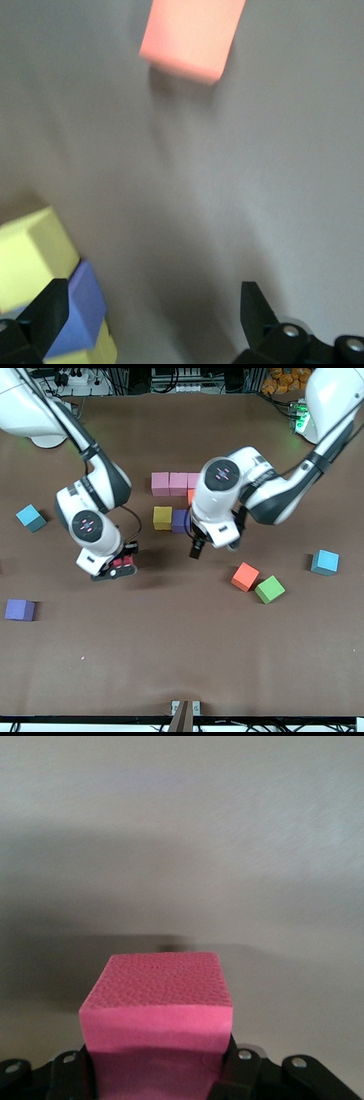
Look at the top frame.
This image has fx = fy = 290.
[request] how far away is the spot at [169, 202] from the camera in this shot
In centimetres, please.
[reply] around 29.8 cm
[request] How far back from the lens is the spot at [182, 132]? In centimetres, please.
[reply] around 28.2 cm
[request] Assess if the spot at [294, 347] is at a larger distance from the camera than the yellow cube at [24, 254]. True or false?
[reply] false
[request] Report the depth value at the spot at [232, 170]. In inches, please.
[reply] around 11.5 in
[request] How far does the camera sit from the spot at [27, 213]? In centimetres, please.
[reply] around 29.6 cm
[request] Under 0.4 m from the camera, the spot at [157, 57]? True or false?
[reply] true
